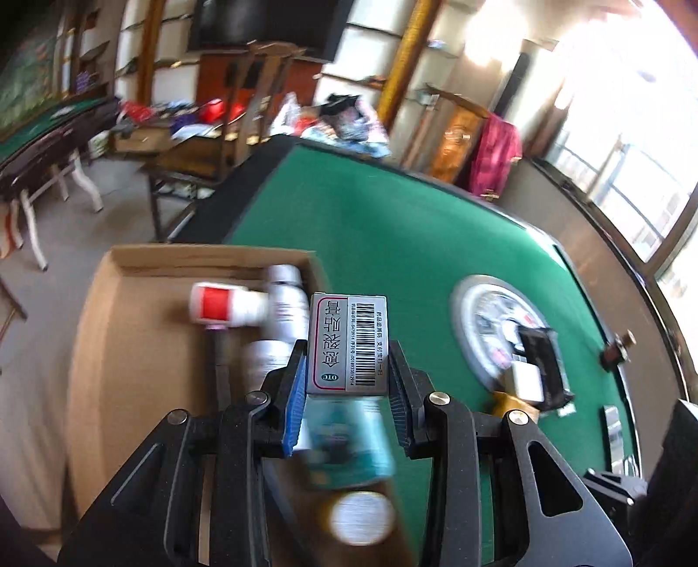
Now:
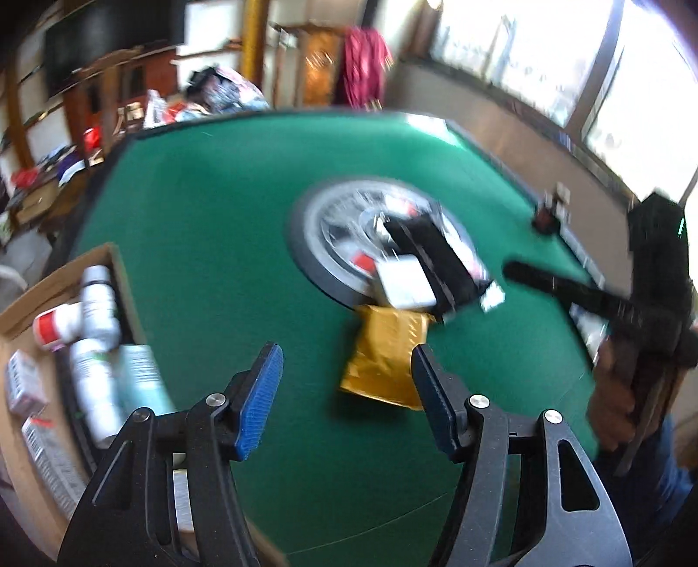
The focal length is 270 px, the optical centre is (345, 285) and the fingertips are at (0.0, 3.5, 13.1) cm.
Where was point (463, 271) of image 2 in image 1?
[560, 385]
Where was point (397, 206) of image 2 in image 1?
[522, 316]
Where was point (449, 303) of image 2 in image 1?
[547, 406]
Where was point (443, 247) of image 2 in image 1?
[554, 364]
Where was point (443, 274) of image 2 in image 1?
[549, 383]
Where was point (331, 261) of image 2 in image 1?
[479, 347]
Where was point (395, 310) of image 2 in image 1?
[521, 401]
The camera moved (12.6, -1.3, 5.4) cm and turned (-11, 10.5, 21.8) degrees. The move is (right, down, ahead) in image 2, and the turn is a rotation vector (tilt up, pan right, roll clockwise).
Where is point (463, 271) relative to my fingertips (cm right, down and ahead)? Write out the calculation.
Same point in image 1: (560, 385)
Lens distortion: too large to triangulate
Depth by eye ~ 23.9 cm
Right of the camera ~ 11.3 cm
Down from the camera ~ -1.3 cm
From the fingertips = (right, down, depth) - fingertips = (11.3, -1.3, 23.9) - (0.0, 3.5, 13.1) = (11.3, -4.8, 10.8) cm
Would the fingertips close on that exact spot? no
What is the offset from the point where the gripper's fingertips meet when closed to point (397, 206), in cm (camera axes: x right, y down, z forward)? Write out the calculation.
Same point in image 1: (522, 316)
Lens distortion: too large to triangulate
Depth by eye ~ 34.4 cm
Right of the camera ~ 6.9 cm
Down from the camera ~ -10.5 cm
From the fingertips = (right, down, depth) - fingertips = (6.9, -10.5, 34.4) - (0.0, 3.5, 13.1) = (6.9, -14.0, 21.3) cm
Would the fingertips close on that exact spot? no
